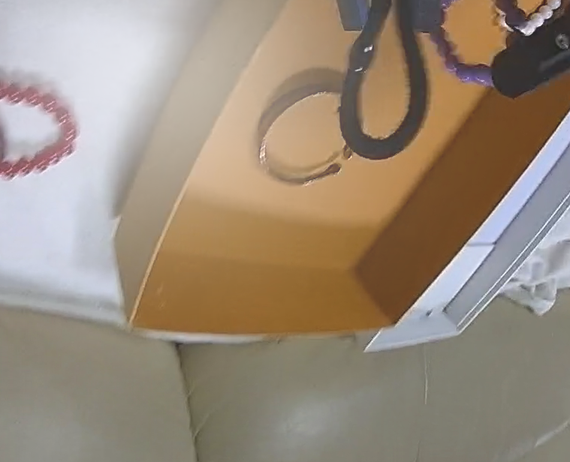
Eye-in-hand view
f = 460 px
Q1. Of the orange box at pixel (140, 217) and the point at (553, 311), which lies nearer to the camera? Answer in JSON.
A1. {"estimate": "orange box at pixel (140, 217)"}

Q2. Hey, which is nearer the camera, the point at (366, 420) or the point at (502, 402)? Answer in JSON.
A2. {"estimate": "point at (366, 420)"}

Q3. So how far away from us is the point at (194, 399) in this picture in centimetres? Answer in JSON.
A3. {"estimate_cm": 38.8}

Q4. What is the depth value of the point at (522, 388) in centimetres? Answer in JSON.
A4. {"estimate_cm": 56.3}

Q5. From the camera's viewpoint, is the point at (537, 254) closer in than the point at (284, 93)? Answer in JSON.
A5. {"estimate": false}

